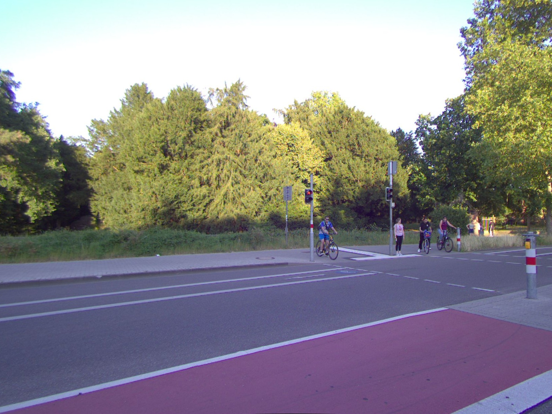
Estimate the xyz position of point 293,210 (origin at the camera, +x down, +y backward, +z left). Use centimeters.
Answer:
(33, -3458, -181)

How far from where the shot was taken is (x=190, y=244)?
16.5 meters

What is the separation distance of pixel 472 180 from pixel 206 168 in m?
36.3

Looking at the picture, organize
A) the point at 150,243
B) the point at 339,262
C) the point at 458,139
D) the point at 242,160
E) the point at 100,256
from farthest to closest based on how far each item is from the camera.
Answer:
the point at 458,139, the point at 242,160, the point at 150,243, the point at 100,256, the point at 339,262

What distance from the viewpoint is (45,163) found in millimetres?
36948

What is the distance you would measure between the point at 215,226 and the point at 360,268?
26.0 meters

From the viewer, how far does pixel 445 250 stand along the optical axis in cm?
1664

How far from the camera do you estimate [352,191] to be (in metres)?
36.9

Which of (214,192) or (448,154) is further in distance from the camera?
(448,154)

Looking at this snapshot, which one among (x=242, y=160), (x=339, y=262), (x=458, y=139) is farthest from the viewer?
(x=458, y=139)

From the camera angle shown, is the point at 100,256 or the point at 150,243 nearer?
the point at 100,256

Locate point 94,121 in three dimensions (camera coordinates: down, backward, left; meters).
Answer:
(-10.11, -43.25, 22.19)

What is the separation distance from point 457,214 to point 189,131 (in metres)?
29.9

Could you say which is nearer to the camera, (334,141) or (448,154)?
(334,141)

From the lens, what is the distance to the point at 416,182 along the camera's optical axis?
48.0 metres

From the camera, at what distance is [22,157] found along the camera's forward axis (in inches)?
1368

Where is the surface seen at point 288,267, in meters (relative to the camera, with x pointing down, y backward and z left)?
(1.95, -11.44, -0.44)

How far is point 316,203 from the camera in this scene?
39418 mm

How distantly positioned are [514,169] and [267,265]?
2193cm

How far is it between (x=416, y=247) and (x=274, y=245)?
7483mm

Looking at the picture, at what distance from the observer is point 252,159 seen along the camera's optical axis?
3552 centimetres

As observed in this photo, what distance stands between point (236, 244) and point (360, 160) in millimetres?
24089

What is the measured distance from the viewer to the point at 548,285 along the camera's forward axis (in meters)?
7.48
